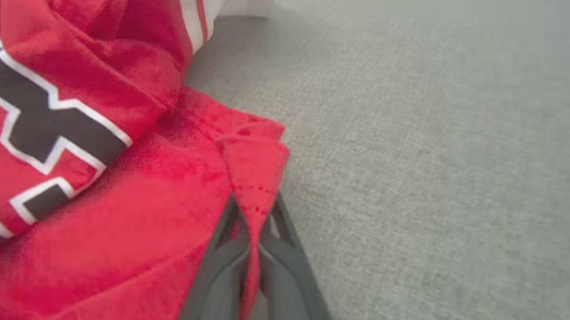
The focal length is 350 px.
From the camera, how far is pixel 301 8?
0.25m

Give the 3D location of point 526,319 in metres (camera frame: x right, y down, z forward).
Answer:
(0.069, 0.046, 0.103)

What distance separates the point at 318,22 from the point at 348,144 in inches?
4.47

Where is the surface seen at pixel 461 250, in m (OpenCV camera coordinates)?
(0.057, 0.029, 0.118)

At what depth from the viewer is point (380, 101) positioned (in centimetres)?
17.0

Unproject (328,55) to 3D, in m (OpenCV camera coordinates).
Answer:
(0.024, -0.059, 0.200)

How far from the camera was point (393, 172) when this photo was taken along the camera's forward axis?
14.1 cm

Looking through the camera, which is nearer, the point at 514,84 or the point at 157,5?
the point at 157,5

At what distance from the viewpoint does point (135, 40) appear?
0.13 m

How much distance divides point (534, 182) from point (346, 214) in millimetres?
69

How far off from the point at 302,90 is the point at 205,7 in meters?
0.06

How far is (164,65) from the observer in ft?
0.46

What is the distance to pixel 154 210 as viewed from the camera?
11.7 cm

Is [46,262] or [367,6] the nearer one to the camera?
[46,262]

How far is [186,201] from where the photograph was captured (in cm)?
12.0

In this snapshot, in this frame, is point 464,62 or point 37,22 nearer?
point 37,22

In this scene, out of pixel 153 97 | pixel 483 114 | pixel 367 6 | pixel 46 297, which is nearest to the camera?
pixel 46 297

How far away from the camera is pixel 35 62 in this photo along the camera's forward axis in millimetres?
106

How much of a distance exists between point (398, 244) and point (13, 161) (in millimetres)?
132

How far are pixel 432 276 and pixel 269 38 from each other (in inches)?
6.47

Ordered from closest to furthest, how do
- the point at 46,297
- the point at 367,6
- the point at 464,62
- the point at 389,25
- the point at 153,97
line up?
the point at 46,297, the point at 153,97, the point at 464,62, the point at 389,25, the point at 367,6

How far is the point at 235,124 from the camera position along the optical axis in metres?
0.15

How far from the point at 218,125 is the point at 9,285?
9.4 centimetres
